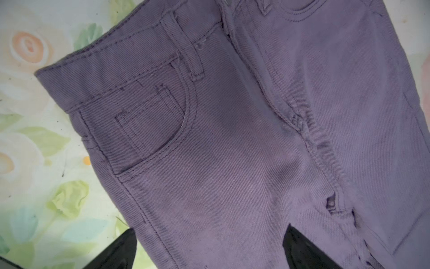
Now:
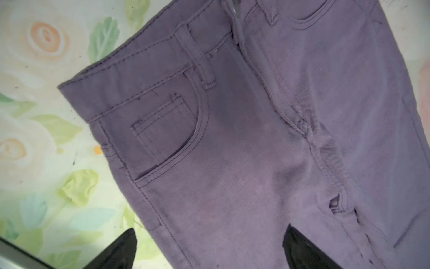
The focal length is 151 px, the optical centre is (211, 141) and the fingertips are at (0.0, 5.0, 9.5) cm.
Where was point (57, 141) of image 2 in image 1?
[45, 153]
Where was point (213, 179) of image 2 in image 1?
[201, 175]
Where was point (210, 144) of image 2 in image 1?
[198, 139]
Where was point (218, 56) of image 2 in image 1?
[207, 46]
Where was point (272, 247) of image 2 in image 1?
[263, 248]
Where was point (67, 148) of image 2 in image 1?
[55, 160]
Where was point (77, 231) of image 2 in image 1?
[69, 243]
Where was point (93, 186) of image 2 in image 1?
[84, 197]
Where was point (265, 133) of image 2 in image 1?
[257, 128]
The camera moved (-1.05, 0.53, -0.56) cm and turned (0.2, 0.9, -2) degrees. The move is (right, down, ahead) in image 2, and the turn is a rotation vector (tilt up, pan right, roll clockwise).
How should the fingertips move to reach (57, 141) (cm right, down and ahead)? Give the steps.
Same point in image 1: (45, 153)
Lens distortion: small
With the camera's turn undone = (45, 153) rotated by (-0.2, -0.9, 2) degrees = (39, 148)
Parallax in x = 39 - 57 = -18 px
Pixels from centre = 39 - 211 = -172 px
Depth = (focal length * move right - pixels from centre * move ahead) / parallax = (151 * (-1.05) - (-172) * (-0.56)) / (-18) = (-158.55 - 96.32) / (-18) = -254.87 / (-18) = 14.2 cm
Right of the camera = (x - centre x) * depth / focal length = (57 - 211) * 14.2 / 151 = -14.5 cm
Down from the camera = (y - centre y) * depth / focal length = (141 - 141) * 14.2 / 151 = 0.0 cm
Offset = (right, down, depth) - fingertips = (-14.5, 0.0, 14.2) - (0.0, 5.0, 9.5) = (-14.5, -5.0, 4.7) cm
Between the fingers? no
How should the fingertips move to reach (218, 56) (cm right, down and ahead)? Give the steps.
Same point in image 1: (207, 46)
Lens distortion: small
With the camera's turn undone = (207, 46) rotated by (-0.2, -0.9, 2) degrees = (208, 47)
Parallax in x = 208 - 218 = -10 px
Pixels from centre = 208 - 211 = -3 px
Depth = (focal length * move right - pixels from centre * move ahead) / parallax = (151 * (-1.05) - (-3) * (-0.56)) / (-10) = (-158.55 - 1.68) / (-10) = -160.23 / (-10) = 16.0 cm
Right of the camera: about 0.8 cm
Down from the camera: about -8.4 cm
Offset = (right, down, depth) - fingertips = (0.8, -8.4, 16.0) - (0.0, 5.0, 9.5) = (0.8, -13.4, 6.5) cm
Between the fingers? no
